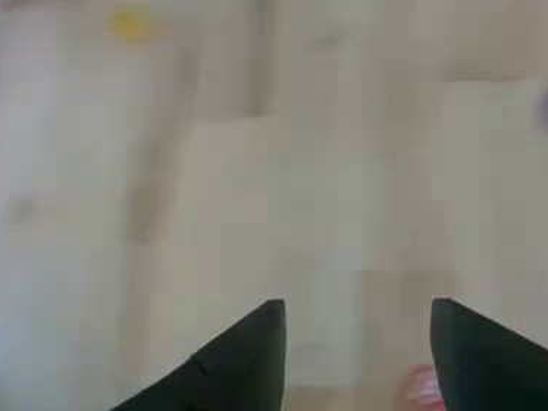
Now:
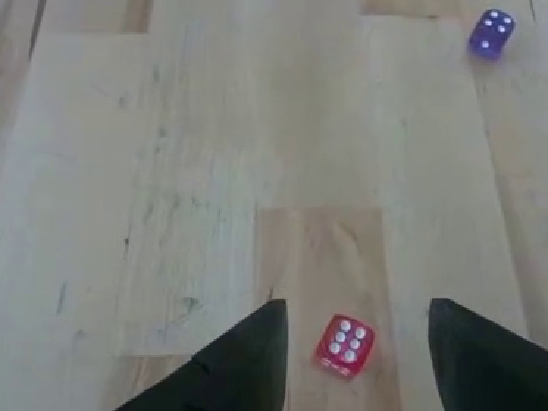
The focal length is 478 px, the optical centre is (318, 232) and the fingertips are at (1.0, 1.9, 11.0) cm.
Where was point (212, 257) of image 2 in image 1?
[323, 311]
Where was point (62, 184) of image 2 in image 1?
[211, 249]
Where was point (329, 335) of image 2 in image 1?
[413, 379]
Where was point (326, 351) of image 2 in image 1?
[410, 394]
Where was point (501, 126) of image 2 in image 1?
out of view
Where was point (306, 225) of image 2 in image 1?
[395, 284]
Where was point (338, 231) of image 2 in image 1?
[421, 289]
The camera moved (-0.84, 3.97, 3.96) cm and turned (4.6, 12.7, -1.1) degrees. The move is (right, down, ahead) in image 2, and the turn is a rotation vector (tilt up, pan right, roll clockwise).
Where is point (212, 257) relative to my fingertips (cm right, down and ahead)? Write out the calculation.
Same point in image 1: (323, 311)
Lens distortion: small
Corrected for the turn = (323, 311) rotated by (-4.6, -12.7, 1.1) degrees = (213, 353)
Parallax in y = 353 − 257 = 96 px
Pixels from centre = 353 − 232 = 121 px
Depth = (focal length × move down − pixels from centre × move ahead) / parallax = (478 × 3.97 − 121 × 3.96) / 96 = (1897.66 − 479.16) / 96 = 1418.5 / 96 = 14.8 cm
Right of the camera = (x − centre x) × depth / focal length = (212 − 318) × 14.8 / 478 = -3.3 cm
Down from the camera = (y − centre y) × depth / focal length = (257 − 232) × 14.8 / 478 = 0.8 cm
Offset = (right, down, depth) − fingertips = (-3.3, 0.8, 14.8) − (1.0, 1.9, 11.0) = (-4.3, -1.1, 3.8) cm
If I closed now, would that point be between the fingertips? no
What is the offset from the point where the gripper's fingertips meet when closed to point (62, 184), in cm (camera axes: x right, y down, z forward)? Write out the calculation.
Same point in image 1: (211, 249)
Lens distortion: small
Corrected for the turn = (211, 249) rotated by (-4.6, -12.7, 1.1) degrees = (90, 287)
Parallax in y = 287 − 184 = 103 px
Pixels from centre = 287 − 232 = 55 px
Depth = (focal length × move down − pixels from centre × move ahead) / parallax = (478 × 3.97 − 55 × 3.96) / 103 = (1897.66 − 217.8) / 103 = 1679.86 / 103 = 16.3 cm
Right of the camera = (x − centre x) × depth / focal length = (62 − 318) × 16.3 / 478 = -8.7 cm
Down from the camera = (y − centre y) × depth / focal length = (184 − 232) × 16.3 / 478 = -1.6 cm
Offset = (right, down, depth) − fingertips = (-8.7, -1.6, 16.3) − (1.0, 1.9, 11.0) = (-9.7, -3.5, 5.3) cm
If I closed now, would that point be between the fingertips? no
